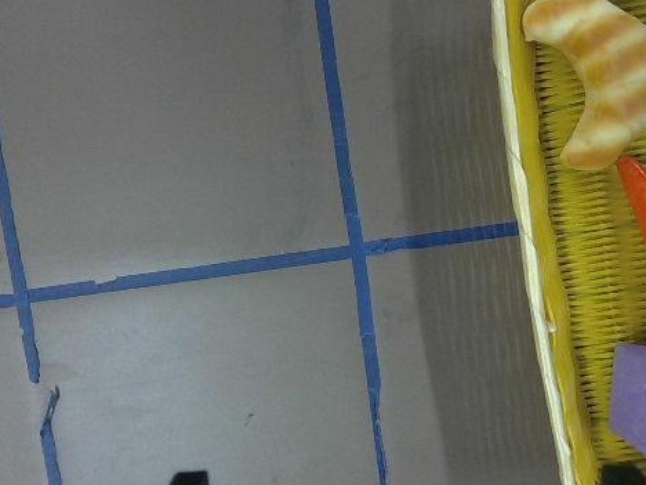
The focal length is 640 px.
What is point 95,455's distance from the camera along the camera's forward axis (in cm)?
47.8

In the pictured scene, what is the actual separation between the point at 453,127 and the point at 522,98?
58mm

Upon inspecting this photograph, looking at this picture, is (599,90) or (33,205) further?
(33,205)

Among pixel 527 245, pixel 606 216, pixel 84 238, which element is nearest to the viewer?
pixel 527 245

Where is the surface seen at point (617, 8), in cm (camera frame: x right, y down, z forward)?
(18.4, -14.6, 39.4)

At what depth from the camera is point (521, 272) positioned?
44.9cm

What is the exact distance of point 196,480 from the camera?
0.14 m

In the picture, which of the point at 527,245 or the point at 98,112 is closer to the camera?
the point at 527,245

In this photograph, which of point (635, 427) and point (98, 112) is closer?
point (635, 427)

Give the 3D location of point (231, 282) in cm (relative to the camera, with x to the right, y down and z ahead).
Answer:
(-6.5, 2.9, 46.2)

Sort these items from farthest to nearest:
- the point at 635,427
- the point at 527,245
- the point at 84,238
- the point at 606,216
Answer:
1. the point at 84,238
2. the point at 606,216
3. the point at 635,427
4. the point at 527,245

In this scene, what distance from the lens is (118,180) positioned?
18.12 inches

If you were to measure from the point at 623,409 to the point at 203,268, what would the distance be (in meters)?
0.30

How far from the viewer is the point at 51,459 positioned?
0.48 metres

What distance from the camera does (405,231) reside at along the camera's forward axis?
451mm

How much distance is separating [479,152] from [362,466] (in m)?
0.24

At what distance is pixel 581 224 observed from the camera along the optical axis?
436mm

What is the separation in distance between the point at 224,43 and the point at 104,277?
0.609 feet

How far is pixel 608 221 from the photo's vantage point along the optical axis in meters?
0.44

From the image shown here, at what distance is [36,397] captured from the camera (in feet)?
1.56

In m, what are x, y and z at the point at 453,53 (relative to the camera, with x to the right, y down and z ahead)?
(0.090, -0.130, 0.439)

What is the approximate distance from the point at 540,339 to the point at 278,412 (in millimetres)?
197

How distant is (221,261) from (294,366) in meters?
0.09
